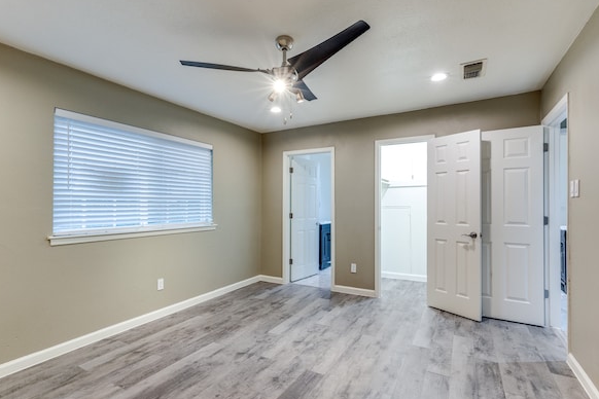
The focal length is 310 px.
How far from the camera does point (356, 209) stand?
4.34 m

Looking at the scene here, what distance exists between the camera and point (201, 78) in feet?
9.62

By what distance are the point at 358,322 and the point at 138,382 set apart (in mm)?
2107

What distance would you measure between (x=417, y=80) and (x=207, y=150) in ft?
8.71

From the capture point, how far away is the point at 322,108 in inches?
152

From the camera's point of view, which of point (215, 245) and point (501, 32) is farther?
point (215, 245)

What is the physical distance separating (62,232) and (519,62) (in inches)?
163

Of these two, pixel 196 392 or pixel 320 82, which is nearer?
pixel 196 392

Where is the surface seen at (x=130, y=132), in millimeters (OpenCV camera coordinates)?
(-1755, -695, 3152)

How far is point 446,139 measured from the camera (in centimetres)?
362

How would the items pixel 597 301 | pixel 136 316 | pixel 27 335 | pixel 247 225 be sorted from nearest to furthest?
1. pixel 597 301
2. pixel 27 335
3. pixel 136 316
4. pixel 247 225

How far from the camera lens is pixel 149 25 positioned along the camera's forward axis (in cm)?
208

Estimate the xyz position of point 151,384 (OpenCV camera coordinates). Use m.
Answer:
(-1.04, 1.29, 2.11)

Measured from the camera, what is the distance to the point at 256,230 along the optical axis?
502cm

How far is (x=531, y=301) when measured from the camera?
3235 mm

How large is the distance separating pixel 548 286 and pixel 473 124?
6.12ft

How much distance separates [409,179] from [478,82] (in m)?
2.18

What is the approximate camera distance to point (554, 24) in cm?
215

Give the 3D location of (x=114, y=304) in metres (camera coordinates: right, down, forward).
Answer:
(-1.81, 1.03, 2.94)

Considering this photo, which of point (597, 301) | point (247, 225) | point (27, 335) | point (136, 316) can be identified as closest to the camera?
point (597, 301)

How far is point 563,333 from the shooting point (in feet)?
9.82

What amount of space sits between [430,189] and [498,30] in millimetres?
1888

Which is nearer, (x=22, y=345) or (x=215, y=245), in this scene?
(x=22, y=345)
